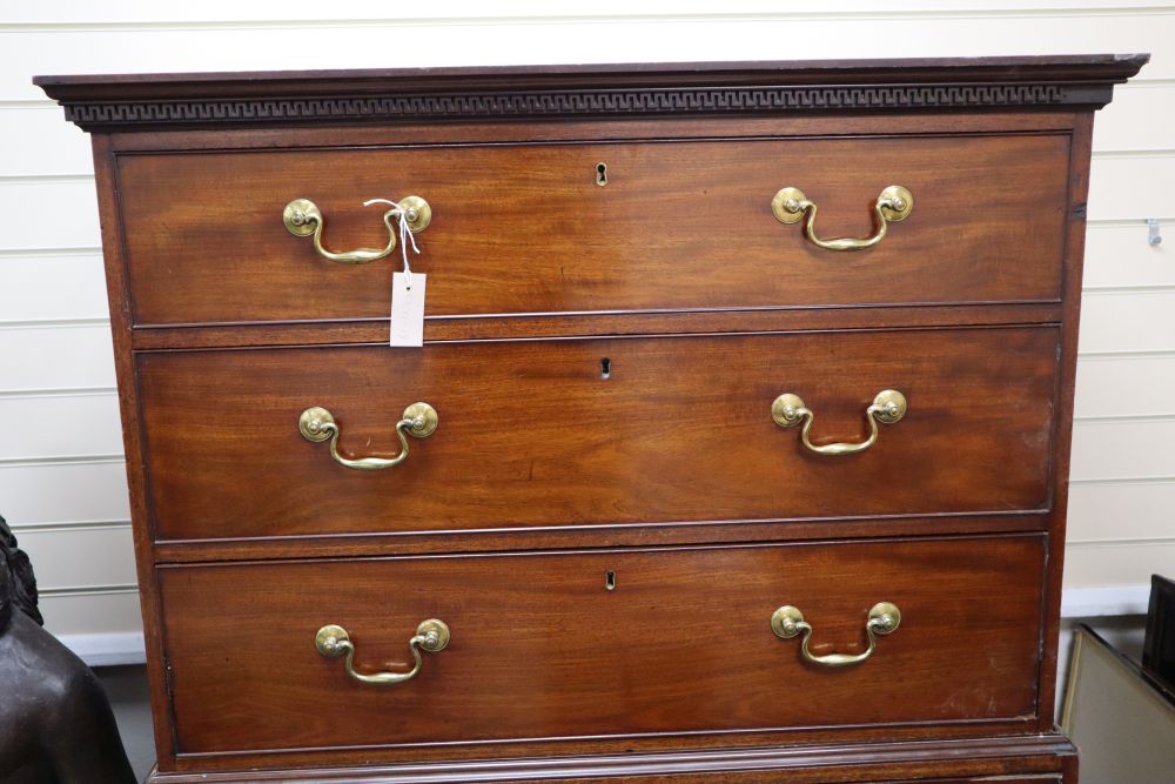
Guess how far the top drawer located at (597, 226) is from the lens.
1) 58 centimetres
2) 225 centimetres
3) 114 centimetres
3) 114 centimetres

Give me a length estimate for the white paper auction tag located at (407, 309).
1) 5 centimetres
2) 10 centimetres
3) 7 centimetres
3) 7 centimetres

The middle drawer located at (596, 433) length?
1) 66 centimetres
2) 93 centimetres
2) 93 centimetres

